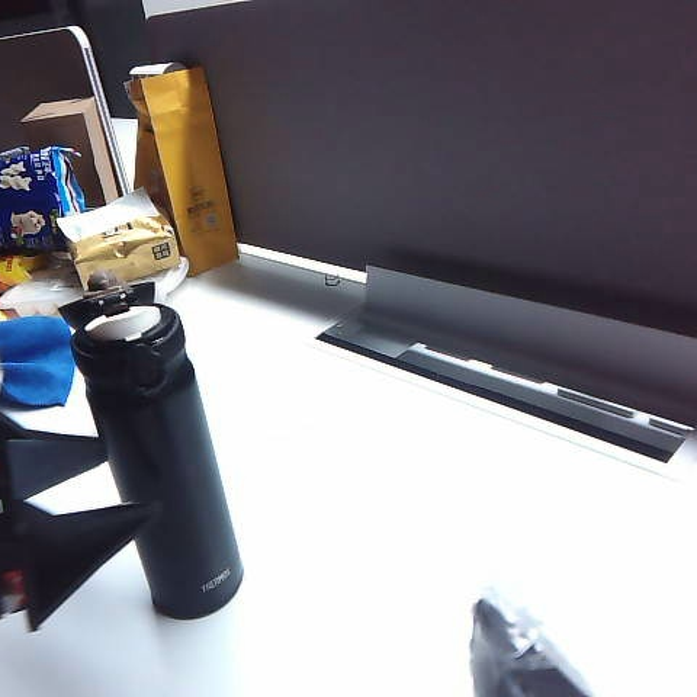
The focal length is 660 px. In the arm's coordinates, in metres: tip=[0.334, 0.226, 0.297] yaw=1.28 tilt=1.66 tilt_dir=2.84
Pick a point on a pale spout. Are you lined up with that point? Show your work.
Pale spout: at (115, 325)
Where the gripper would land if lowered straight down: below the picture
Gap right in the picture ≈ -0.092 m
Gap up in the picture ≈ 0.253 m
Picture right, in the arm's axes = (cos(yaw), sin(yaw)) = (cos(1.28), sin(1.28)) = (0.287, 0.958)
Picture up, in the arm's axes = (-sin(yaw), cos(yaw)) = (-0.958, 0.287)
Move = gap right · picture right + gap up · picture up = -0.092 · (0.287, 0.958) + 0.253 · (-0.958, 0.287) = (-0.269, -0.016) m
New position = tip + move = (0.334, 0.226) + (-0.269, -0.016) = (0.065, 0.210) m
Length of the move = √((-0.269)² + (-0.016)²) = 0.269 m
Lined up (within 0.02 m)? 0.269 ≥ 0.02, so no
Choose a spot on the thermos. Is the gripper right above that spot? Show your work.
Thermos: at (163, 479)
Where the gripper would land if lowered straight down: below the picture
Gap right in the picture ≈ -0.083 m
Gap up in the picture ≈ 0.240 m
Picture right, in the arm's axes = (cos(yaw), sin(yaw)) = (cos(1.28), sin(1.28)) = (0.287, 0.958)
Picture up, in the arm's axes = (-sin(yaw), cos(yaw)) = (-0.958, 0.287)
Move = gap right · picture right + gap up · picture up = -0.083 · (0.287, 0.958) + 0.240 · (-0.958, 0.287) = (-0.254, -0.011) m
New position = tip + move = (0.334, 0.226) + (-0.254, -0.011) = (0.080, 0.215) m
Length of the move = √((-0.254)² + (-0.011)²) = 0.254 m
Lined up (within 0.02 m)? 0.254 ≥ 0.02, so no
